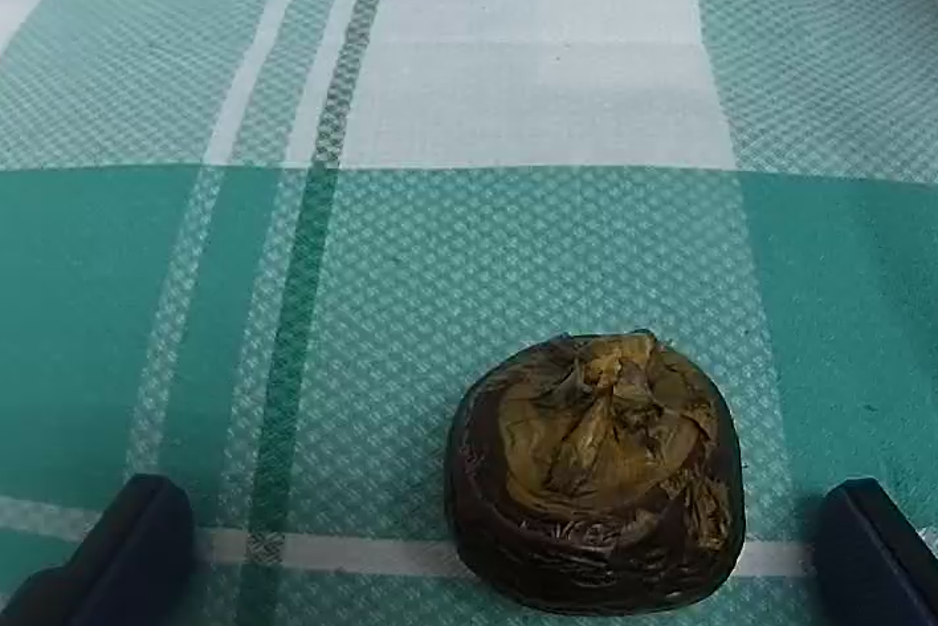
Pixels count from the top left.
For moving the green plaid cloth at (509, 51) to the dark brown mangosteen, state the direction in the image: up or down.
down
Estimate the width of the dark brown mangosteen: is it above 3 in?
No
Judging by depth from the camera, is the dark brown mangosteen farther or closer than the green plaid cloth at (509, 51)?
closer
